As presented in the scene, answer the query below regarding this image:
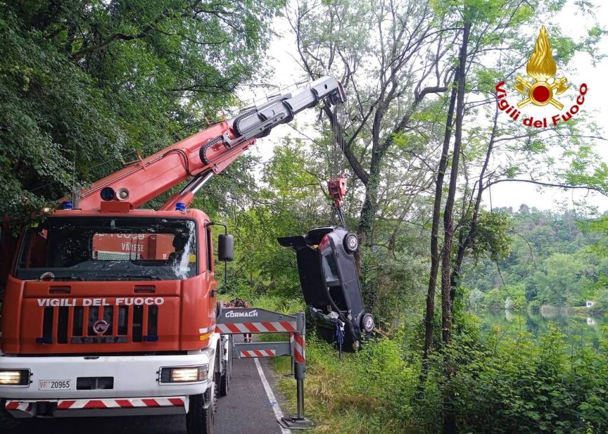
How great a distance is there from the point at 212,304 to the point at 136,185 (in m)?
2.19

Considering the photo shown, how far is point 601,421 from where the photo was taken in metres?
4.36

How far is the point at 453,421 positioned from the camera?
565 cm

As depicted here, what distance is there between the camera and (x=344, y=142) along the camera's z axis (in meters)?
16.3

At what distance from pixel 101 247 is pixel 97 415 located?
5.77ft

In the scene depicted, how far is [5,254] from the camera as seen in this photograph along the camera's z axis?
5.89 metres

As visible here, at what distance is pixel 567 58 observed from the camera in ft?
26.2

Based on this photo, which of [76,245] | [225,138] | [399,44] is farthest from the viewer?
[399,44]

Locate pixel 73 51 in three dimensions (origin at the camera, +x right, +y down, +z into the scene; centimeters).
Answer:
(-477, -343, 987)

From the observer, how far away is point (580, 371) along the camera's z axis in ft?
16.9

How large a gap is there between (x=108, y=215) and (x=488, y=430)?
4.90 m

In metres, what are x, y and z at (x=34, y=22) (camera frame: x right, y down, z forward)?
(-4.54, -3.28, 8.02)

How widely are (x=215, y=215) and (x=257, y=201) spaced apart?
1418 mm

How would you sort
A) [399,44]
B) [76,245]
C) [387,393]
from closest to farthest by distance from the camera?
[76,245] → [387,393] → [399,44]

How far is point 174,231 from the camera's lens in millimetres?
5504

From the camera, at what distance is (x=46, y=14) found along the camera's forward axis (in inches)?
317

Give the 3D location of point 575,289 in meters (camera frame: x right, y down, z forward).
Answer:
(4.97, 1.33, 8.71)

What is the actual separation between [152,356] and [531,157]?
778cm

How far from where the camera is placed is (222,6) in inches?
471

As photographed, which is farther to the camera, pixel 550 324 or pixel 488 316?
pixel 488 316

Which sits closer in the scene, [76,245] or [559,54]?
[76,245]

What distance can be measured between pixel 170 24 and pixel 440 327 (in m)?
8.10

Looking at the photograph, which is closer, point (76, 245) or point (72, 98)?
point (76, 245)
